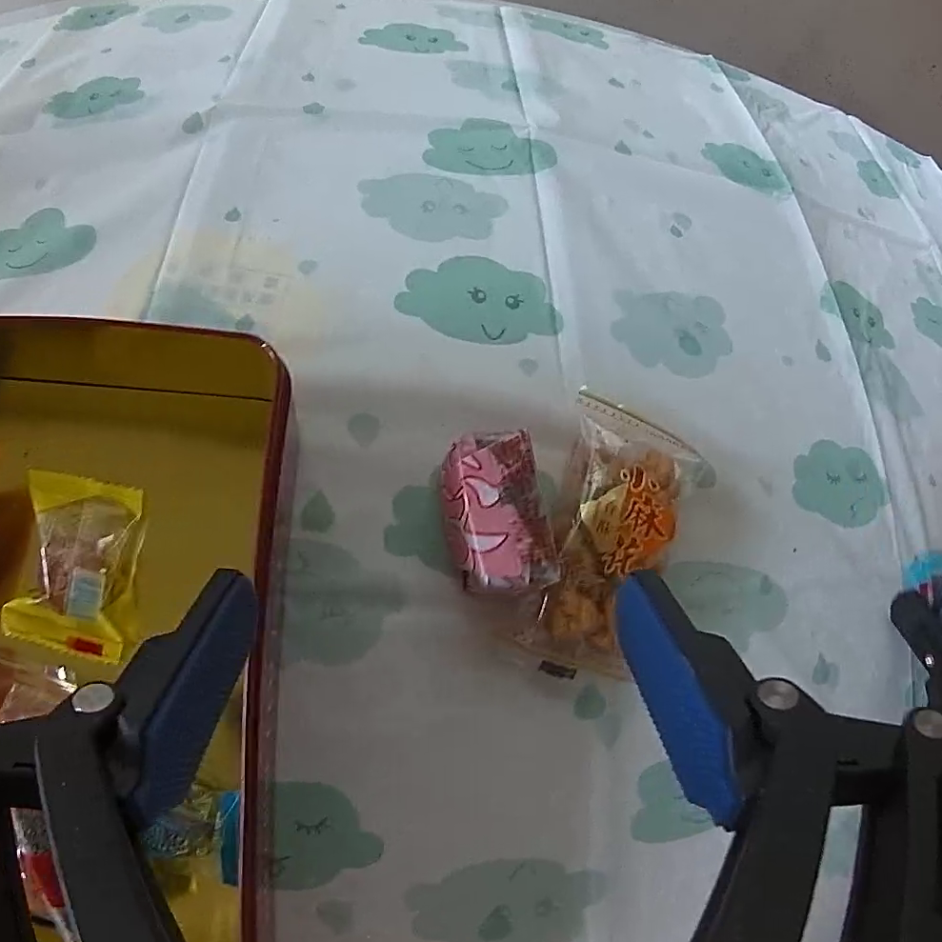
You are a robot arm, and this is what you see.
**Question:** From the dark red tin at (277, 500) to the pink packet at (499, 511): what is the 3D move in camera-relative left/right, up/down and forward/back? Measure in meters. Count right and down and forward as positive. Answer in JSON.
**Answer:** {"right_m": 0.062, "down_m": 0.005, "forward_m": 0.018}

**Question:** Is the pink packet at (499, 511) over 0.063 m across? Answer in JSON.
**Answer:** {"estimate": false}

